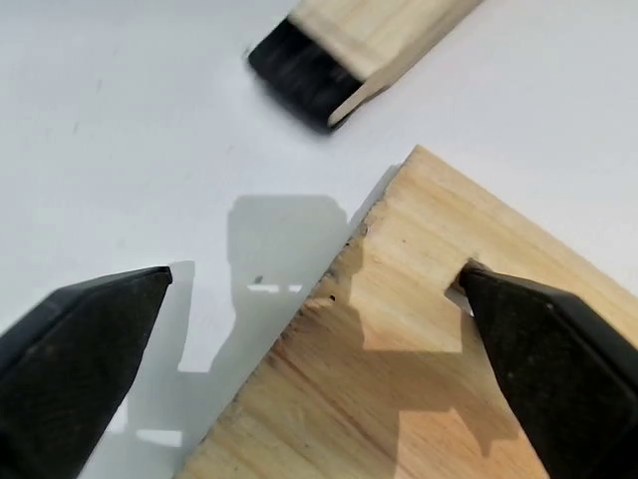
distance camera the spot at (102, 165)
Answer in cm. Format: JSON
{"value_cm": 11.2}

Estimate how far from the lens the slotted seat board at (348, 420) is. Answer in cm. Format: JSON
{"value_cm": 8.7}

Find the distance between the spot at (371, 164) and the camera. Answer in cm. Format: JSON
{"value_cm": 11.0}

What is the distance between the camera and the spot at (394, 400) (cm)? Format: JSON
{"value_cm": 8.9}

Between the spot at (337, 358) and the spot at (370, 125), which is nearer the lens? Format: JSON
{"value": "spot at (337, 358)"}

How far off is the spot at (313, 371) from whoever took this picture (cm)? Format: JSON
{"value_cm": 8.8}

How far away does the spot at (493, 249) sit from the point where this was shot (cm)? Format: JSON
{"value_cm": 9.8}

